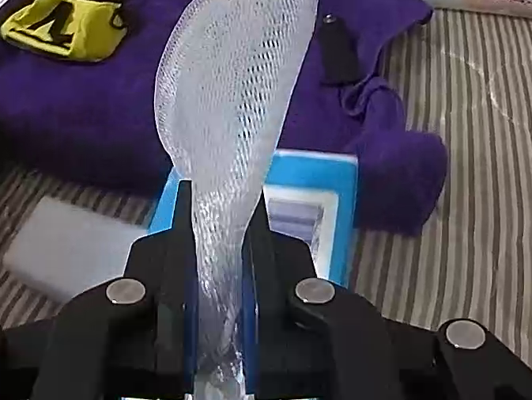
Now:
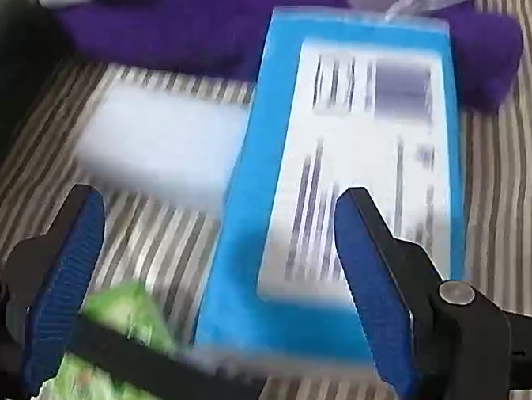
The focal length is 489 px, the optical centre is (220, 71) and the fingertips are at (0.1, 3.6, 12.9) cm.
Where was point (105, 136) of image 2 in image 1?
[32, 248]
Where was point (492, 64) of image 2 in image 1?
[410, 182]
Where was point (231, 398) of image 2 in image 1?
out of view
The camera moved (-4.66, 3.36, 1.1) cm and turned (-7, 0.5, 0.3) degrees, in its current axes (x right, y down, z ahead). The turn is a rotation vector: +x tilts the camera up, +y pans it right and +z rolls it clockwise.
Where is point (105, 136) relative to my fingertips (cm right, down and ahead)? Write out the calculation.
Same point in image 1: (32, 248)
Lens distortion: too large to triangulate
Estimated depth ≈ 23.3 cm
Right of the camera ≈ -5.6 cm
Down from the camera ≈ 3.2 cm
Offset = (right, down, depth) - fingertips = (-5.6, 3.2, 23.3) - (0.1, 3.6, 12.9) = (-5.7, -0.4, 10.4) cm
If I closed now, would that point be between the fingertips? no
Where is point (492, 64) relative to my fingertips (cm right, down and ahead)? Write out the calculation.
Same point in image 1: (410, 182)
Lens distortion: too large to triangulate
Estimated depth ≈ 22.9 cm
Right of the camera ≈ 14.4 cm
Down from the camera ≈ -0.4 cm
Offset = (right, down, depth) - fingertips = (14.4, -0.4, 22.9) - (0.1, 3.6, 12.9) = (14.3, -4.0, 10.0) cm
If I closed now, would that point be between the fingertips? no
